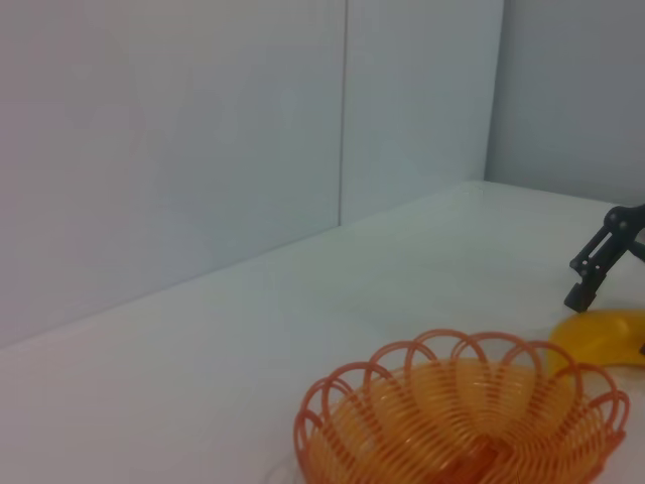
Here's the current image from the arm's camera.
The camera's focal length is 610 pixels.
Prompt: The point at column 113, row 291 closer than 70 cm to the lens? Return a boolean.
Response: True

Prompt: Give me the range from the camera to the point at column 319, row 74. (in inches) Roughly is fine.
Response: 23 in.

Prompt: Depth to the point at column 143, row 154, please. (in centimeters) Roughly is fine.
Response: 46 cm.

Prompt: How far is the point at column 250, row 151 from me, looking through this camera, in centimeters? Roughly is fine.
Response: 54 cm.

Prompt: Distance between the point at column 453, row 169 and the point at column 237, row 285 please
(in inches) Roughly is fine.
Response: 16 in.

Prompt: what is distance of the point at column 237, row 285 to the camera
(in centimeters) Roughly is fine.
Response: 53 cm.

